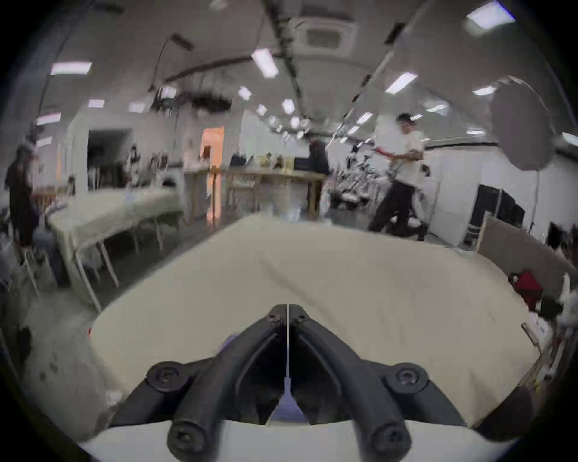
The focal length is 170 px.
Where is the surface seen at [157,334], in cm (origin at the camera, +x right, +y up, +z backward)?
(-30.1, -23.5, -26.7)

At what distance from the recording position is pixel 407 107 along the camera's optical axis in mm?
3947

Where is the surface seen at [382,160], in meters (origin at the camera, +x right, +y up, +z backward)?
(3.207, 2.437, -4.997)

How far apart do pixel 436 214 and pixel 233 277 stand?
379.1 centimetres

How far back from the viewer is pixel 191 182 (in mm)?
1980

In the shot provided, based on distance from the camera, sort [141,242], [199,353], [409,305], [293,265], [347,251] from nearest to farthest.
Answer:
[199,353] < [409,305] < [293,265] < [347,251] < [141,242]

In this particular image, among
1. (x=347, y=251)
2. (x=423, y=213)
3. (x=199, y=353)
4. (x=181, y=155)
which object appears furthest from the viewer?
(x=181, y=155)

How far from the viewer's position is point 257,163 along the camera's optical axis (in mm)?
6304

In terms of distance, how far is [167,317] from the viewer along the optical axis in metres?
0.320

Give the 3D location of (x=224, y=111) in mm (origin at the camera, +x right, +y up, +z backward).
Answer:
(-2643, 4917, -5572)

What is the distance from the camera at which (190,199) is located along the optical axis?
2.051 meters

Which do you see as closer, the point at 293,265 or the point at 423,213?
the point at 293,265

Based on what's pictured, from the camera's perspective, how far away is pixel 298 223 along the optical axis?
3.661ft

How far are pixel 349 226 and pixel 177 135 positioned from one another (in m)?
7.445

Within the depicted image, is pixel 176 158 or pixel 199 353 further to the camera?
pixel 176 158

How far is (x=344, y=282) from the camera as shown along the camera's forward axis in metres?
0.547

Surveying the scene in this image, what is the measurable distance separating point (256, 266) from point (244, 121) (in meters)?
7.097

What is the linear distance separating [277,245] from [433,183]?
3736 mm

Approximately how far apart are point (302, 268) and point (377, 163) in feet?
19.538

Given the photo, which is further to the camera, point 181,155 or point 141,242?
point 181,155

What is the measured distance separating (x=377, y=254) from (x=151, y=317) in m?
0.924

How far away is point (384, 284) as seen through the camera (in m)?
0.540

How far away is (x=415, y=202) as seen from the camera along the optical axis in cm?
222.2
